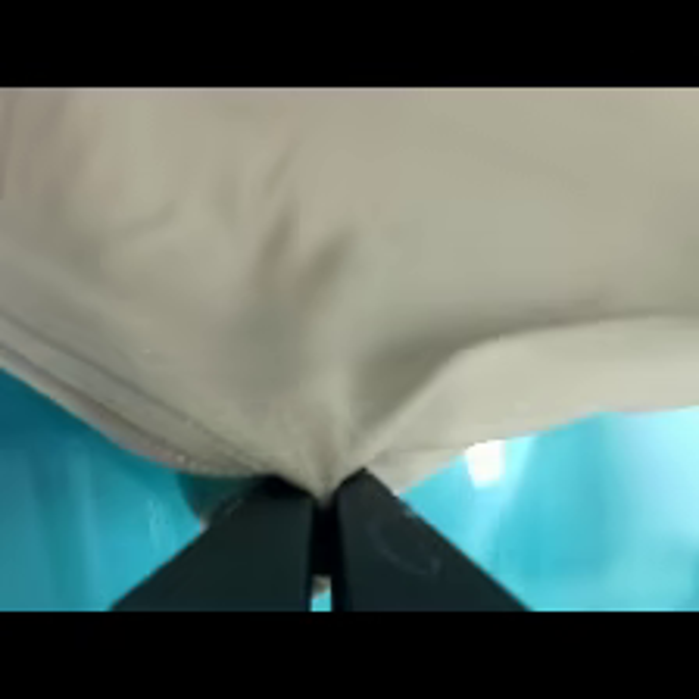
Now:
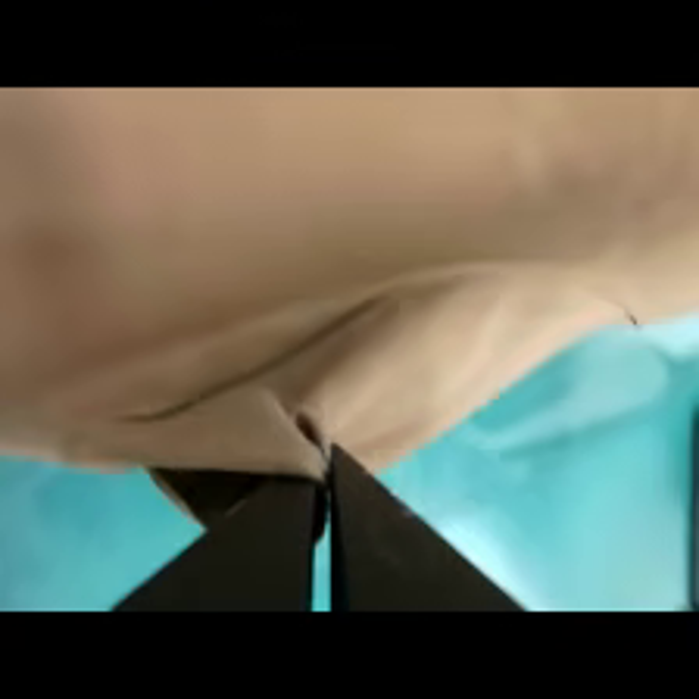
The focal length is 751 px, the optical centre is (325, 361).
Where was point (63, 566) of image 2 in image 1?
out of view
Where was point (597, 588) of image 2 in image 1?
out of view
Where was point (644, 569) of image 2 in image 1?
out of view
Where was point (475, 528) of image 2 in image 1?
out of view
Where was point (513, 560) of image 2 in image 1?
out of view
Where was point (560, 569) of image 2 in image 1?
out of view
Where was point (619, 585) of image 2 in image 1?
out of view
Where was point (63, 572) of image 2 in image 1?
out of view
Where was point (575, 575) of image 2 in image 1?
out of view
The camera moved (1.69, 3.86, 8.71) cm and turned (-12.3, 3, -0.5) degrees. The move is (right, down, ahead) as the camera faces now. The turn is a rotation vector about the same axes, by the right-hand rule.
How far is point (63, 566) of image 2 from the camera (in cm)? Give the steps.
Same point in image 1: out of view, so can't triangulate
Depth: about 30.9 cm
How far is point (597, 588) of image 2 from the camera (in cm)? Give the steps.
Same point in image 1: out of view, so can't triangulate
Depth: about 51.2 cm
